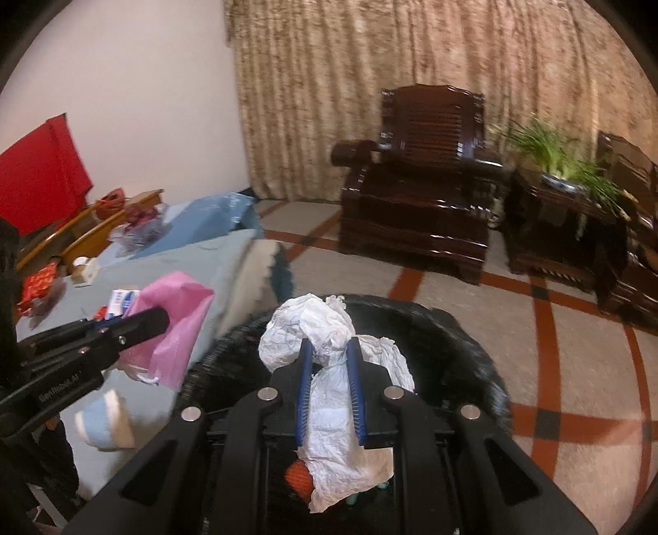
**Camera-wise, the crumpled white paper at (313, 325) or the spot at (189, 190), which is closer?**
The crumpled white paper at (313, 325)

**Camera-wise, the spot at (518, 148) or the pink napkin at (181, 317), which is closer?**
The pink napkin at (181, 317)

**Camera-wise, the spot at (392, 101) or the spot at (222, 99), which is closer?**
The spot at (392, 101)

